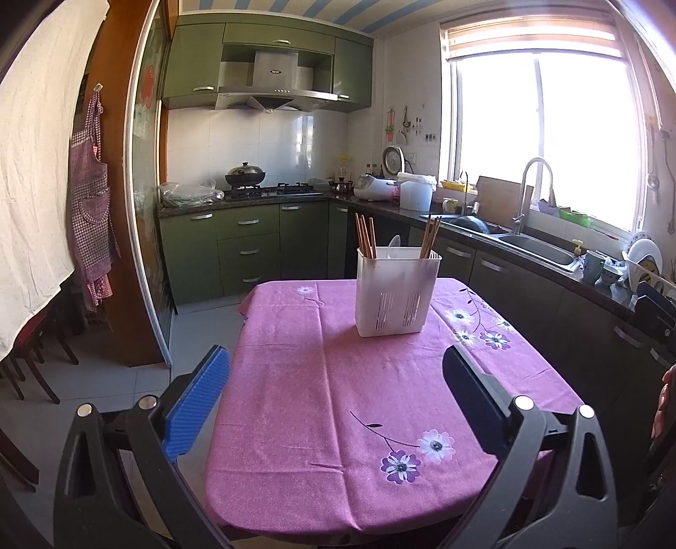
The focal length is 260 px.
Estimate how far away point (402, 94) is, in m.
1.707
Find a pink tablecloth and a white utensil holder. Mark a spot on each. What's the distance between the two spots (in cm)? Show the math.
Pink tablecloth: at (296, 359), depth ~ 41.1 cm
White utensil holder: at (397, 292), depth ~ 44.0 cm
Gap in the image plane ~ 20.4 cm
Depth gap = 44.0 - 41.1 = 2.9 cm
Straight-line distance = sqrt(gap in the image plane**2 + depth gap**2) = sqrt(20.4**2 + 2.9**2) = 20.6 cm
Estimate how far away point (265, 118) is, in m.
1.950
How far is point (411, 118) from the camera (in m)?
1.712
